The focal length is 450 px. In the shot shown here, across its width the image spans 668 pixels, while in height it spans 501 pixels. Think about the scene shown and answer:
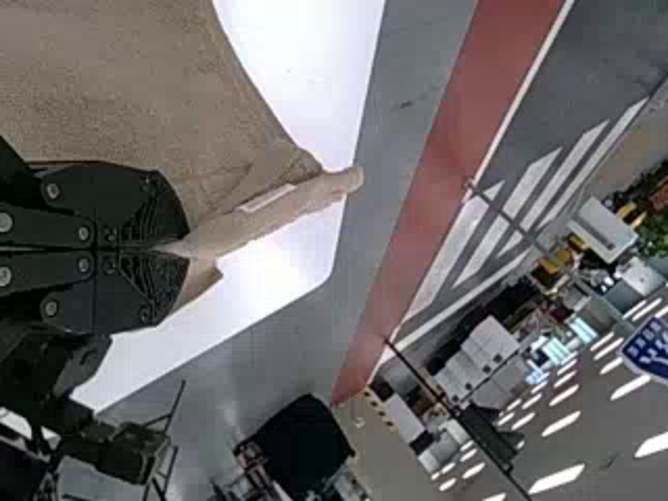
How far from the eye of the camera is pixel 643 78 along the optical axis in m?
4.586

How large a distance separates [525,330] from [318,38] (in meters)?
9.481

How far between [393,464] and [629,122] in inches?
216.96

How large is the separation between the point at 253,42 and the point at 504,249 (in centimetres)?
621.1

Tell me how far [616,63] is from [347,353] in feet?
12.653

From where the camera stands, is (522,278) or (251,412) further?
(522,278)

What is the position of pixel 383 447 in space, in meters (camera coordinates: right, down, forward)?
(0.713, 2.871, 6.553)

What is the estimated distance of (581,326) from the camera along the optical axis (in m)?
10.008

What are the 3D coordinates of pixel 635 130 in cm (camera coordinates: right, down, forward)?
(400.6, -159.5, 588.9)

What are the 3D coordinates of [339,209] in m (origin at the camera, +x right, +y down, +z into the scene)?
(0.009, -0.072, 0.804)

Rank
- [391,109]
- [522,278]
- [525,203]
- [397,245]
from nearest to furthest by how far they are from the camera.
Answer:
[391,109], [397,245], [525,203], [522,278]

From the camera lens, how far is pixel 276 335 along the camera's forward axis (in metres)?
3.551

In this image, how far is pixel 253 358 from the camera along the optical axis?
3590mm

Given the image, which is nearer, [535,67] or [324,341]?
[535,67]

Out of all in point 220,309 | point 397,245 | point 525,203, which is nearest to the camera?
point 220,309

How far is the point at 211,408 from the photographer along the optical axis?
3807 mm

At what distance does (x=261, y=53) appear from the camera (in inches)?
18.58

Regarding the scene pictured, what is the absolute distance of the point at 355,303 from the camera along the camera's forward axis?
410.4 centimetres

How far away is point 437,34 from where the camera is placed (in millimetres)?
2124

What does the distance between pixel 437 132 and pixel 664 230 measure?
8.154 meters

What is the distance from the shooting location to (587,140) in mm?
4943

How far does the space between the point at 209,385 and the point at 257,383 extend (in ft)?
2.269

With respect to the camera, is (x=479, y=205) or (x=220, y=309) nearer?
(x=220, y=309)
